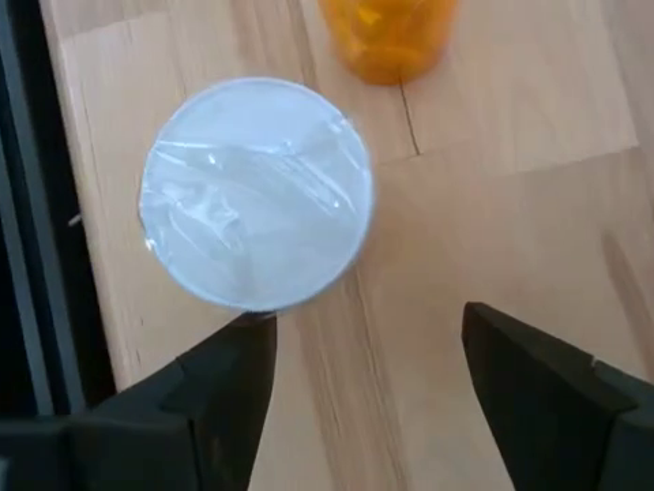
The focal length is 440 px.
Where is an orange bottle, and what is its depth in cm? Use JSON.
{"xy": [387, 34], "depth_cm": 12.2}
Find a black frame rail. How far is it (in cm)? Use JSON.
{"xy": [6, 205], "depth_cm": 15.9}
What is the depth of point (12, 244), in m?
0.159
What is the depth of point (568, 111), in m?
0.138
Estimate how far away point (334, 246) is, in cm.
8.7
